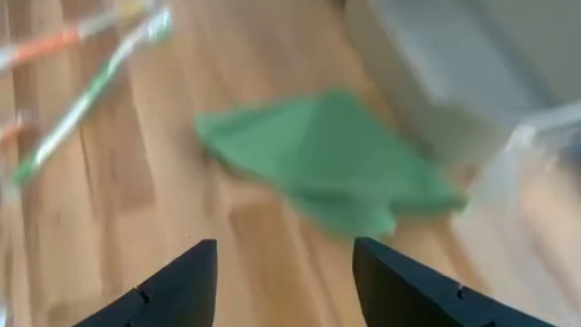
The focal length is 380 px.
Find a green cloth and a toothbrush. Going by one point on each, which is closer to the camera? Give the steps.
Green cloth: pixel (310, 143), depth ≈ 27.8 cm
Toothbrush: pixel (154, 30), depth ≈ 31.6 cm
Depths: 27.8 < 31.6
Answer: green cloth
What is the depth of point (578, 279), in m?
0.256
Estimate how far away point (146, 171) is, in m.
0.275
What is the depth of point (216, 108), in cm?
30.0
